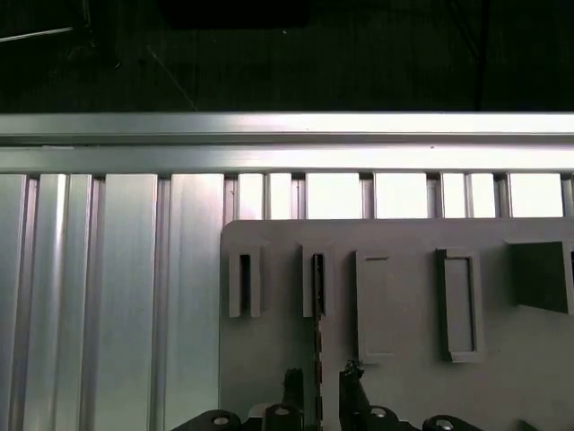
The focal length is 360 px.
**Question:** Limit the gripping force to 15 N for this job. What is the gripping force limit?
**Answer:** The gripping force limit is 15 N.

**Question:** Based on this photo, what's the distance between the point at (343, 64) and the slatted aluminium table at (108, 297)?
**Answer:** ~97.1 centimetres

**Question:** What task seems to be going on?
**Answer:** Handling a thin strip at a slotted grey fixture

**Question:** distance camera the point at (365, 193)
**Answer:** ~20.5 centimetres

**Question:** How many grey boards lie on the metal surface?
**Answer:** One

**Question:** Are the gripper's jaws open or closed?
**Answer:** Slightly open

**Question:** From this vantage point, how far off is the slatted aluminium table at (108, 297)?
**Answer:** ~19.9 centimetres

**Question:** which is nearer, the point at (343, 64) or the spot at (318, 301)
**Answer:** The spot at (318, 301)

